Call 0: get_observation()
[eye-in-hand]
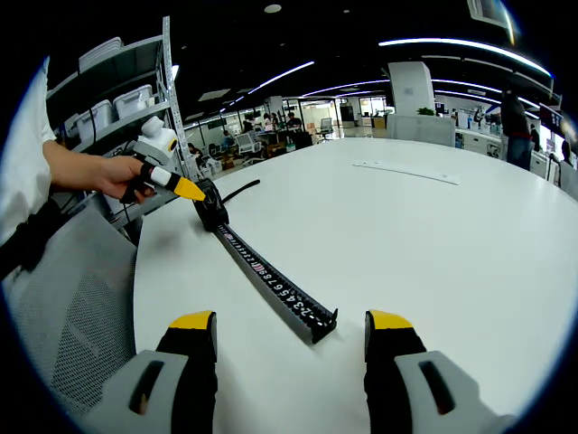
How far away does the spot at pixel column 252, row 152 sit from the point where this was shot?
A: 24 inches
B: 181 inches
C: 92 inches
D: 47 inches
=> B
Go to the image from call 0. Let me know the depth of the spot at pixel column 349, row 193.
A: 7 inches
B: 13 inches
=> B
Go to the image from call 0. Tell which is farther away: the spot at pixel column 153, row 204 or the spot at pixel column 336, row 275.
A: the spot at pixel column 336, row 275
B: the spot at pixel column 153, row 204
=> B
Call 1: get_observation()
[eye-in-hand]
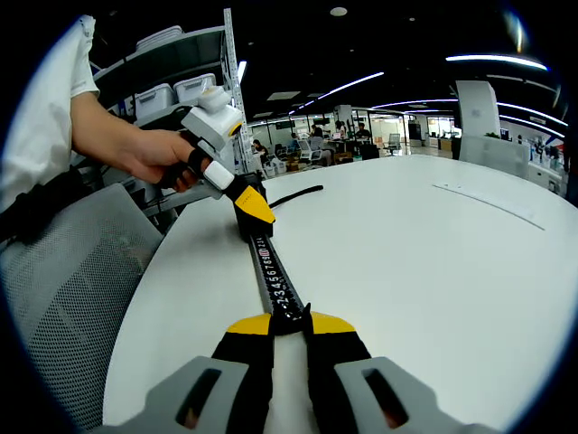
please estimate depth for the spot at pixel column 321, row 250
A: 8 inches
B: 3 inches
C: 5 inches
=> A
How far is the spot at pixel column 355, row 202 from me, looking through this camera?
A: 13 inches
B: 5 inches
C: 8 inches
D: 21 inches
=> A
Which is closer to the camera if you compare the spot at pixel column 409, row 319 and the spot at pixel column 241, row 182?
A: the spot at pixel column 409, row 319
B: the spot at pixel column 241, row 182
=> A
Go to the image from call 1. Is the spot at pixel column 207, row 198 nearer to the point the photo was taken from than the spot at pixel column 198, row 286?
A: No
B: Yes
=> A
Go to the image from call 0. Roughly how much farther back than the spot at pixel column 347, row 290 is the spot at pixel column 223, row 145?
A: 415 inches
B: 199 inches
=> B
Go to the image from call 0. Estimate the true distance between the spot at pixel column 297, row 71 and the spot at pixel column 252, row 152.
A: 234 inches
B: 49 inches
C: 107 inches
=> C
